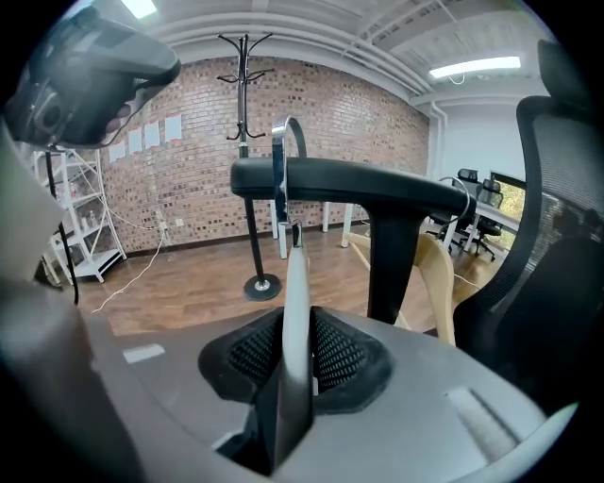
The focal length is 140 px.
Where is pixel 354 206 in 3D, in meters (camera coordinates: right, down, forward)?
(0.866, -0.540, 2.158)

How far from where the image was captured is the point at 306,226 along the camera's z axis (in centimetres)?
205.2

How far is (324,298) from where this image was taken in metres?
0.976

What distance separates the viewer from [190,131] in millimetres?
1115

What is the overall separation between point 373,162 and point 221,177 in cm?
219.5

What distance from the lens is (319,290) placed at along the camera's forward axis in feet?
3.460

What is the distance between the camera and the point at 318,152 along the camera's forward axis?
1667 millimetres

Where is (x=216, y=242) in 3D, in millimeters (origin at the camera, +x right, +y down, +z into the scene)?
(-1104, 39, 1729)

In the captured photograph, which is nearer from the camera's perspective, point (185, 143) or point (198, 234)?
point (185, 143)

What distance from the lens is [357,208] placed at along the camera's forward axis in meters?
2.198

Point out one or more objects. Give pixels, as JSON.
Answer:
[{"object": "chair armrest", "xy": [377, 188]}, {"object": "clothes hanger", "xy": [289, 274]}]

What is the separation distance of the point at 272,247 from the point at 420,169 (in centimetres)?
339.6

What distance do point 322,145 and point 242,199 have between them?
123.6cm

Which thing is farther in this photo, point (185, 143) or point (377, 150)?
point (377, 150)

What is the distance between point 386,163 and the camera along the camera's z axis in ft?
6.683

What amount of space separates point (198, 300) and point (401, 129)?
369.7cm

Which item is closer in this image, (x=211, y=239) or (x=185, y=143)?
(x=185, y=143)

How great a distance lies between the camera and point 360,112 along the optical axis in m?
1.571
